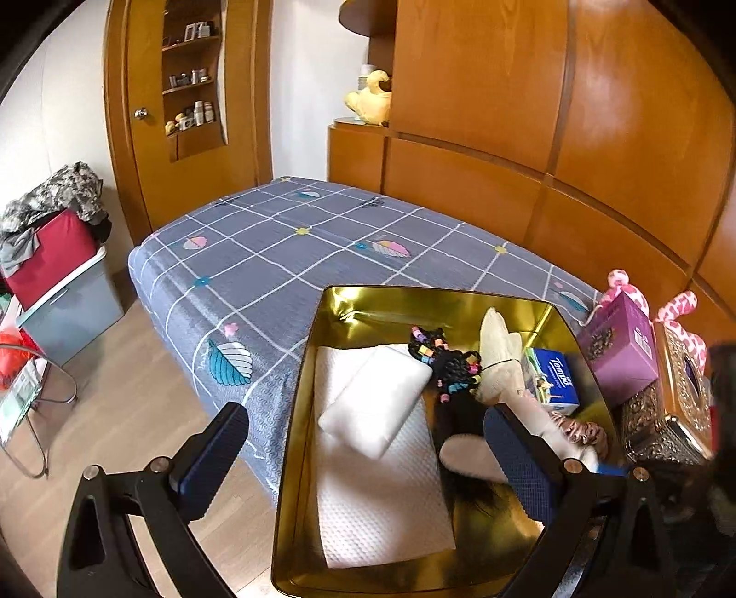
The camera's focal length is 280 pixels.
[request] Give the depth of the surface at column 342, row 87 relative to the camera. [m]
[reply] 1.055 metres.
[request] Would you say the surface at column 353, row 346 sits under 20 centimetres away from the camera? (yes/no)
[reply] No.
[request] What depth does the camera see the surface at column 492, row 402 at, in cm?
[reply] 21.9 centimetres.
